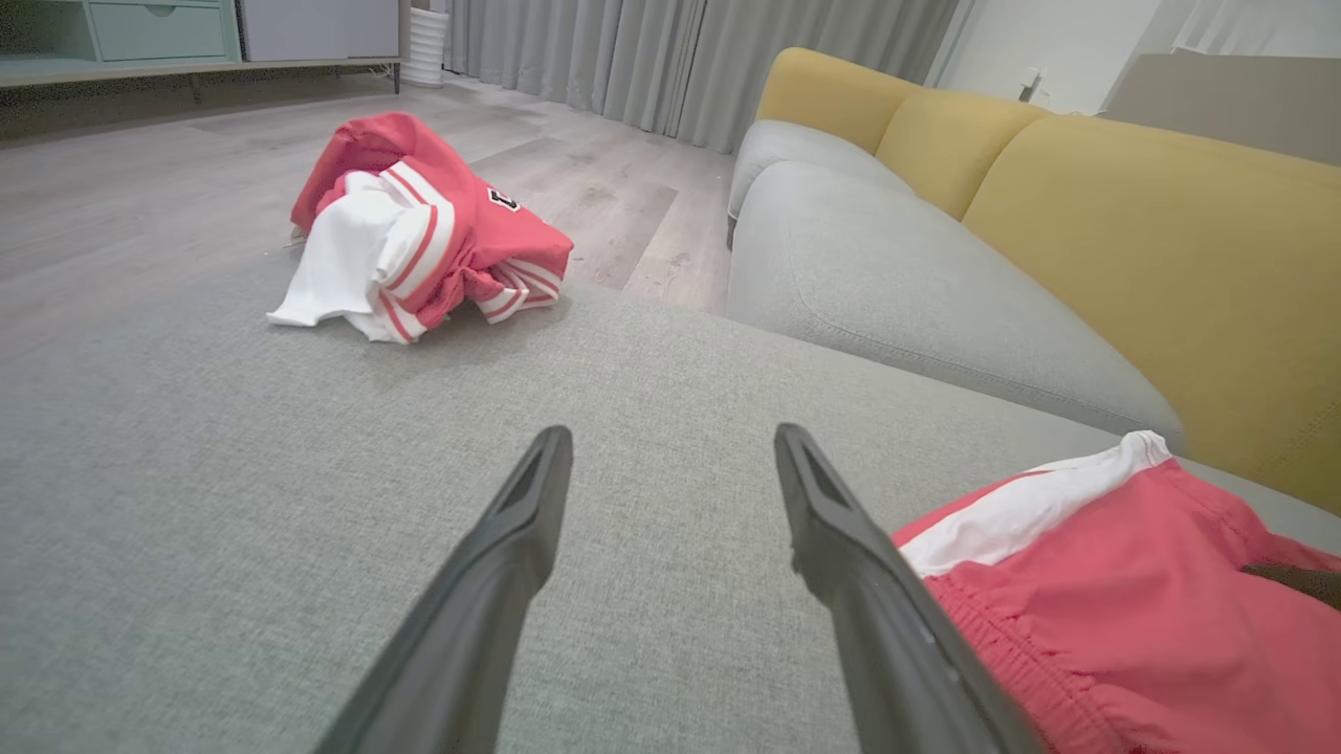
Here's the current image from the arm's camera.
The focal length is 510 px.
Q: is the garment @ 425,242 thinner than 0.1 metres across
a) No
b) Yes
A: a)
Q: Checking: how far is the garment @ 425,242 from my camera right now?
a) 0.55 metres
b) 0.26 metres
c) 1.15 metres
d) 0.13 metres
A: b)
